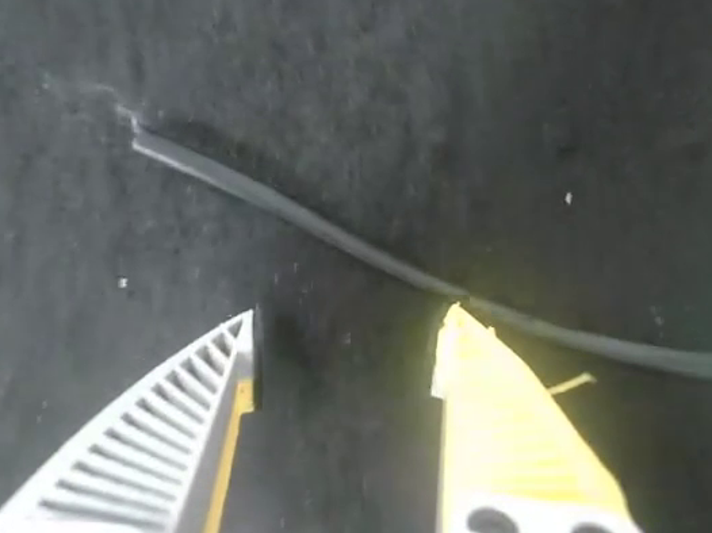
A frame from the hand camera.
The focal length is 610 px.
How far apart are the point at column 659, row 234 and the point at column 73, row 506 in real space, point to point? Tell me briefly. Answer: ~11.8 cm
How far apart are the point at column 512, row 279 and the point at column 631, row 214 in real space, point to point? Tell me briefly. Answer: ~2.8 cm
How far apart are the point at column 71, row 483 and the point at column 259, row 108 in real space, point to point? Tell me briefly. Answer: ~7.7 cm
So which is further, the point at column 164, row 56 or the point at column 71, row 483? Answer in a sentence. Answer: The point at column 164, row 56 is the more distant one.
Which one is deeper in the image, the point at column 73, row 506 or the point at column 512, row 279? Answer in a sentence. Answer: I think the point at column 512, row 279.
